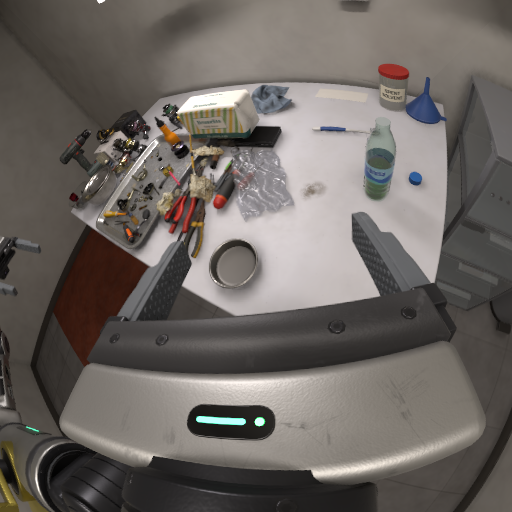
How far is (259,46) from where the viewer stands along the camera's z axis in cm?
64.1

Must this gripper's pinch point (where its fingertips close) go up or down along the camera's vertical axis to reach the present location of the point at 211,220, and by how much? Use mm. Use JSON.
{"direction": "up", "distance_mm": 75}

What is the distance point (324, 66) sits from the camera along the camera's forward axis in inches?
24.57

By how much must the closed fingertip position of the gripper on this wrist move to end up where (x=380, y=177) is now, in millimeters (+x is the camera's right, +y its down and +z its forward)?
(218, -131, 220)

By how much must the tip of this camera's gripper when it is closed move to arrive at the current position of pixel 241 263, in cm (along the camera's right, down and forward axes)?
(-3.7, 2.6, 33.6)

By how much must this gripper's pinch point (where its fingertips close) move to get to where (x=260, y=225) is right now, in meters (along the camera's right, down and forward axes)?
(0.003, -0.056, 0.361)

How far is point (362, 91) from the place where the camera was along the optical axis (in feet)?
1.971

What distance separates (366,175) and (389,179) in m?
0.045

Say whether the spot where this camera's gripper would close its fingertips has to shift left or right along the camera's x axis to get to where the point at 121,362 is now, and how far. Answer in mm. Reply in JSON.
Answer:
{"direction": "left", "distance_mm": 48}

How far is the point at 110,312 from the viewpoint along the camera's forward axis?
1554 mm

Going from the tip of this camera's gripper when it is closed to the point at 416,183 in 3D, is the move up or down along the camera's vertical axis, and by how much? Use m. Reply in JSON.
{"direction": "up", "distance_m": 0.147}

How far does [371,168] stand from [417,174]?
164 millimetres

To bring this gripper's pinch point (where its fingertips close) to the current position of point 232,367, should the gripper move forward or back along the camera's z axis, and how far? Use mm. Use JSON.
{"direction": "back", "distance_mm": 99}

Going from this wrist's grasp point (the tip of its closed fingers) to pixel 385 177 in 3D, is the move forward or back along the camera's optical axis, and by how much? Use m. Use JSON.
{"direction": "forward", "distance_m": 0.218}

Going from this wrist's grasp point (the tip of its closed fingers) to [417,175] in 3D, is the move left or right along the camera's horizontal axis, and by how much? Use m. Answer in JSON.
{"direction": "right", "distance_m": 0.349}

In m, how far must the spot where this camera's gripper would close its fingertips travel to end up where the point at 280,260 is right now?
0.317

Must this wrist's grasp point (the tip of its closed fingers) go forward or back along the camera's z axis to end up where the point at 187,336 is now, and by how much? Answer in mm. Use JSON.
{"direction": "back", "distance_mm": 87}

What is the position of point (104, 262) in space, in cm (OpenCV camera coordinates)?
(-133.3, 5.7, 180.1)

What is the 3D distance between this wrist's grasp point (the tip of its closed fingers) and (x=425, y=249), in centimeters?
38.6
